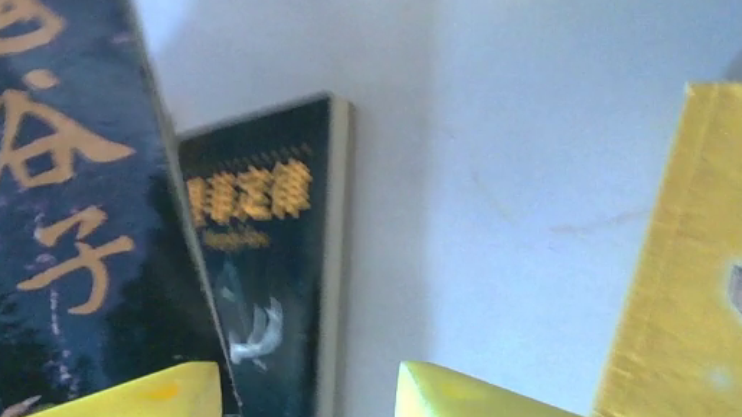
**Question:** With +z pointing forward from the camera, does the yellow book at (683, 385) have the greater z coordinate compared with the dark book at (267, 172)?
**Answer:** No.

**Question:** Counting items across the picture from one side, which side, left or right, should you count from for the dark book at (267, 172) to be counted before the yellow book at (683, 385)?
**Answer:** Left.

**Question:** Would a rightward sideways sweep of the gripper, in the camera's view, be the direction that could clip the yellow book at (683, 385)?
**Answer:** Yes.

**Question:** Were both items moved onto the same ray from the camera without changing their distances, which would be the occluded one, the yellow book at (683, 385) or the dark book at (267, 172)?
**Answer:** The dark book.

